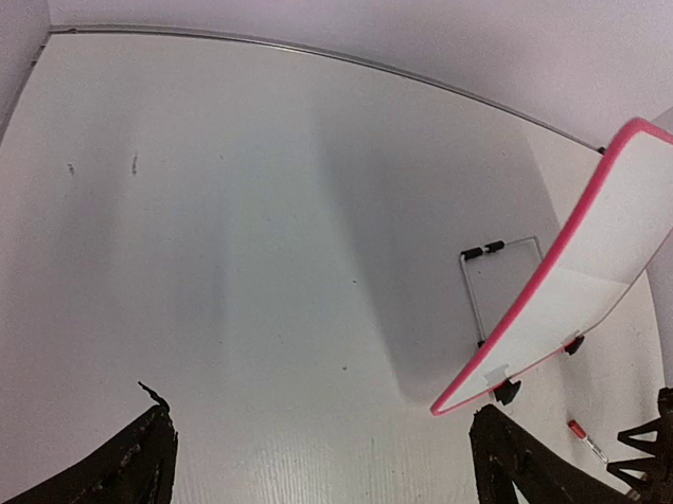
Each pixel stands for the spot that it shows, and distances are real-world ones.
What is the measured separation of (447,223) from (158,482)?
378mm

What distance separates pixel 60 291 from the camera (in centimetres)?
23.2

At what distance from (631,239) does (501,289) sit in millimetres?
186

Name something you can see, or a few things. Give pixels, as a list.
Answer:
- wire stand (471, 254)

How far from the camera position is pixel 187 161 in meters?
0.309

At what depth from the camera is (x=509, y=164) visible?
491 millimetres

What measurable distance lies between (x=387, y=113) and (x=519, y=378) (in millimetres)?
358

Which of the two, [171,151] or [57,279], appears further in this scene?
[171,151]

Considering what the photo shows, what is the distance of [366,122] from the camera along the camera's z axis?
40.6 cm

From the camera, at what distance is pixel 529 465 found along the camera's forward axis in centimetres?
6.3

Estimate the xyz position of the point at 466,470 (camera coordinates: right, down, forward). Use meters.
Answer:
(0.135, 0.225, 0.308)

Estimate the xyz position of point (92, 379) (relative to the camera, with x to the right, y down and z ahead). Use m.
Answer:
(-0.187, 0.100, 0.222)

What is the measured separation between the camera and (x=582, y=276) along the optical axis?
21.3 centimetres

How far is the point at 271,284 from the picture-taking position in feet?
0.990

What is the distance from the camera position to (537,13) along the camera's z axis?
0.388m

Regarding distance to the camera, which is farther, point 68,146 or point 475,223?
point 475,223

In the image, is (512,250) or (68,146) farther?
(512,250)

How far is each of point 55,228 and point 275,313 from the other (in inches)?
8.21
